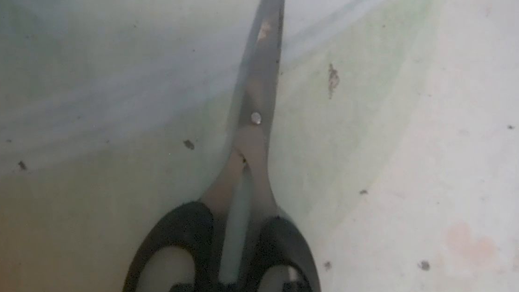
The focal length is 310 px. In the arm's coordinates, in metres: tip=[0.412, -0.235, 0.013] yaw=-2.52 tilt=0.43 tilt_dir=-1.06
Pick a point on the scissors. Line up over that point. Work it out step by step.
Scissors: pixel (189, 228)
Where the gripper would land: (238, 281)
Gap right in the picture ≈ -0.014 m
Gap up in the picture ≈ 0.020 m
Picture right, in the arm's axes = (cos(yaw), sin(yaw)) = (cos(-2.52), sin(-2.52)) = (-0.813, -0.582)
Picture up, in the arm's axes = (-sin(yaw), cos(yaw)) = (0.582, -0.813)
Move = gap right × picture right + gap up × picture up = -0.014 × (-0.813, -0.582) + 0.020 × (0.582, -0.813) = (0.023, -0.008) m
Target = tip + move = (0.412, -0.235) + (0.023, -0.008) = (0.435, -0.243) m
Length of the move = √(0.023² + (-0.008)²) = 0.024 m
Lined up before moving (within 0.02 m)? 0.024 ≥ 0.02, so no
